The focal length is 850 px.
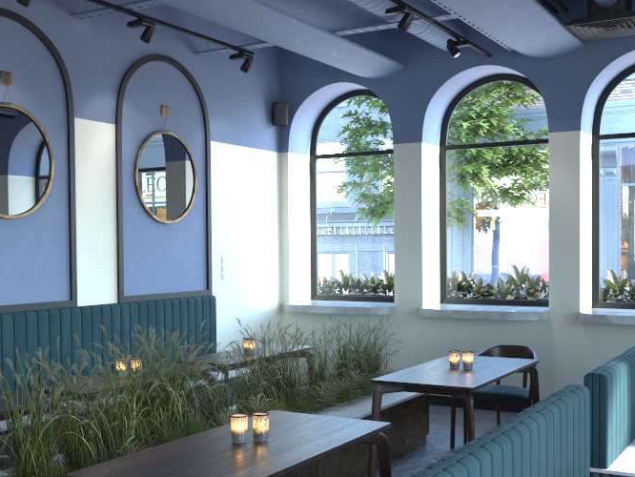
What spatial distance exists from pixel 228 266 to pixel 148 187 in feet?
4.65

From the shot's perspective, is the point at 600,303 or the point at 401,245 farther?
the point at 401,245

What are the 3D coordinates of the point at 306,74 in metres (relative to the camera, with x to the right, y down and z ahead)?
(-0.12, -1.79, 9.36)

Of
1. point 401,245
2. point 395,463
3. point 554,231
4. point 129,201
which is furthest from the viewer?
point 401,245

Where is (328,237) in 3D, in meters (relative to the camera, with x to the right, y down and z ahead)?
(0.13, -0.01, 9.79)

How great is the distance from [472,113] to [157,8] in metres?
3.37

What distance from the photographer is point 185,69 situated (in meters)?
8.08

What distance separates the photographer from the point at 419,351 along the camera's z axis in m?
8.66

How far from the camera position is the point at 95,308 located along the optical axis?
274 inches

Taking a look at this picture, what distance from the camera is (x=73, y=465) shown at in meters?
4.03

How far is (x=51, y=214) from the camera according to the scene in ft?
21.9

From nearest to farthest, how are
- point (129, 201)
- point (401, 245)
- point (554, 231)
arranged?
point (129, 201) → point (554, 231) → point (401, 245)

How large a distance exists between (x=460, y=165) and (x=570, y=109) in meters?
1.42

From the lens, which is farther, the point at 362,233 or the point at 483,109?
the point at 362,233

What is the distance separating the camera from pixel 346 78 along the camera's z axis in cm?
911

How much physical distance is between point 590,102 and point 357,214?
9.28 ft

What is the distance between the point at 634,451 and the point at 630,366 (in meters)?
0.50

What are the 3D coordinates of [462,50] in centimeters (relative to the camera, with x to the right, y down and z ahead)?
(144, -187, 845)

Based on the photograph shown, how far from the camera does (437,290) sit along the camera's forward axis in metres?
8.99

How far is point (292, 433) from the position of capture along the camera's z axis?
389 cm

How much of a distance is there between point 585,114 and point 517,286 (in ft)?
6.06

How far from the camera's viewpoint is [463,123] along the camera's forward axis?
8.96 meters

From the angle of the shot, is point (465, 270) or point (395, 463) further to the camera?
point (465, 270)
